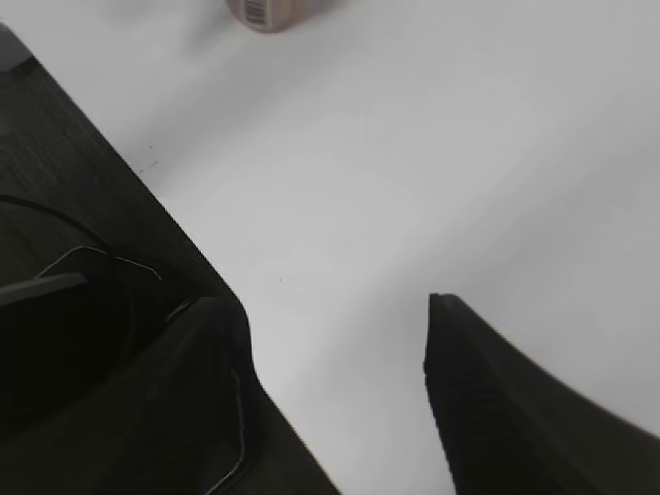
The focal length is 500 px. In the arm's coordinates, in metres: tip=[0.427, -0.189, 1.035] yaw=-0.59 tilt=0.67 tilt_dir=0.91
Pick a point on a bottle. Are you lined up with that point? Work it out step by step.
Bottle: at (264, 15)
Going straight down, the gripper lands at: (303, 346)
Offset right in the image ≈ -0.033 m
Offset up in the image ≈ 0.279 m
Image right, in the arm's axes = (cos(yaw), sin(yaw)) = (cos(-0.59), sin(-0.59)) = (0.831, -0.556)
Image up, in the arm's axes = (-sin(yaw), cos(yaw)) = (0.556, 0.831)
Move = offset right × image right + offset up × image up = -0.033 × (0.831, -0.556) + 0.279 × (0.556, 0.831) = (0.128, 0.250) m
Target = tip + move = (0.427, -0.189) + (0.128, 0.250) = (0.555, 0.061) m
Length of the move = √(0.128² + 0.250²) = 0.281 m
Lined up (within 0.02 m)? 0.281 ≥ 0.02, so no
